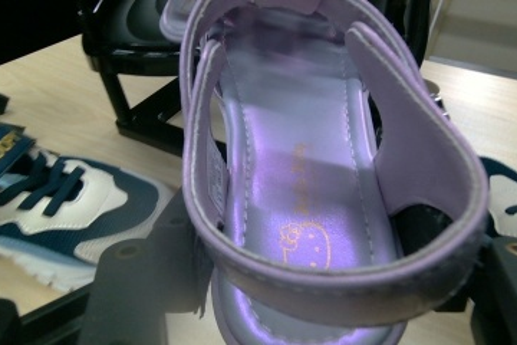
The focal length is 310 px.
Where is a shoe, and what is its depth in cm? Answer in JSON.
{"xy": [58, 206], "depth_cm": 19.3}
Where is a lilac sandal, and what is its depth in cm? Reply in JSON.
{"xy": [323, 233], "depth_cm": 8.8}
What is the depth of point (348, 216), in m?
0.090
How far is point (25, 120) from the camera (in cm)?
35.9
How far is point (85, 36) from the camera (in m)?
0.261
